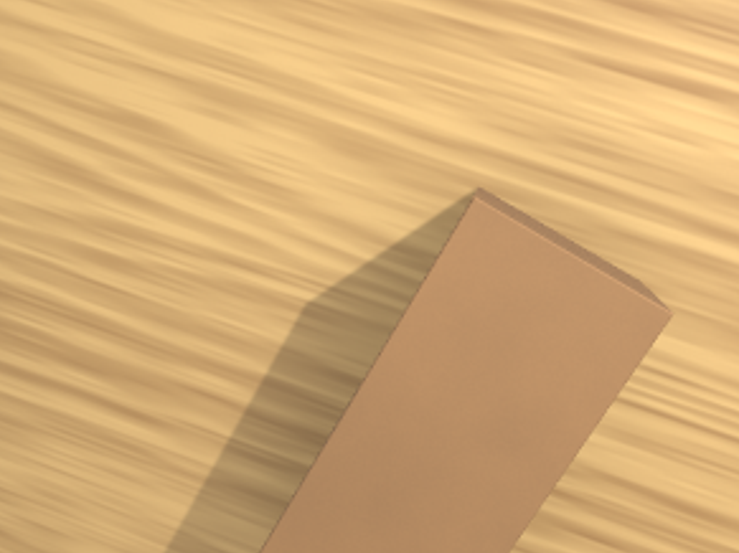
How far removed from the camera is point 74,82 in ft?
0.760

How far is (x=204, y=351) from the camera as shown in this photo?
0.238 m

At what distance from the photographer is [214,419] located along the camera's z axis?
0.241 meters

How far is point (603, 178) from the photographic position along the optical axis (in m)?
0.213

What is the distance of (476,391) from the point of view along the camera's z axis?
18.2cm

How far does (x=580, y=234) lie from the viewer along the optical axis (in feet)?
0.708

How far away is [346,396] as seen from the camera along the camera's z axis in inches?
9.19
